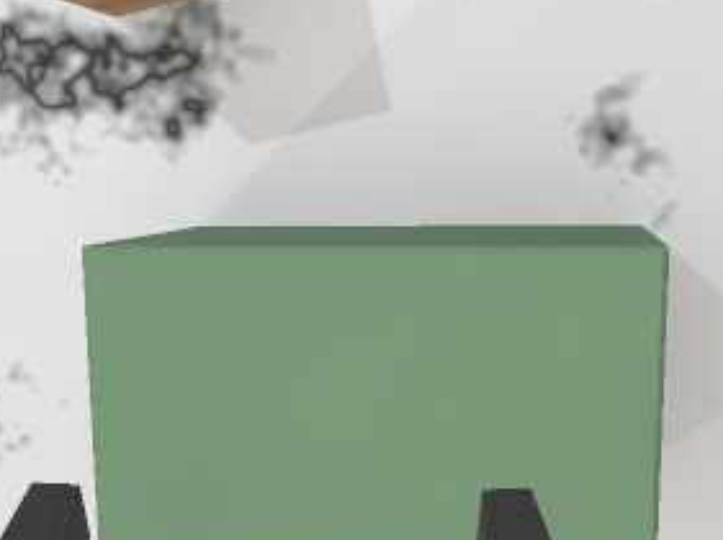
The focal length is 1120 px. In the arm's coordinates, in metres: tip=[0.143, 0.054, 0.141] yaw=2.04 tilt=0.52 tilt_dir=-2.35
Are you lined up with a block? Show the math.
Block: pixel (376, 389)
Where the gripper would land: (349, 429)
Error right in the image ~ 0.005 m
Error up in the image ~ 0.008 m
Image right, in the arm's axes = (cos(yaw), sin(yaw)) = (cos(2.04), sin(2.04)) = (-0.452, 0.892)
Image up, in the arm's axes = (-sin(yaw), cos(yaw)) = (-0.892, -0.452)
Move = error right * image right + error up * image up = 0.005 * (-0.452, 0.892) + 0.008 * (-0.892, -0.452) = (-0.009, 0.001) m
Target = tip + move = (0.143, 0.054) + (-0.009, 0.001) = (0.134, 0.055) m
Distance to move = sqrt((-0.009)**2 + 0.001**2) = 0.009 m
Lined up (within 0.02 m)? 0.009 < 0.02, so yes
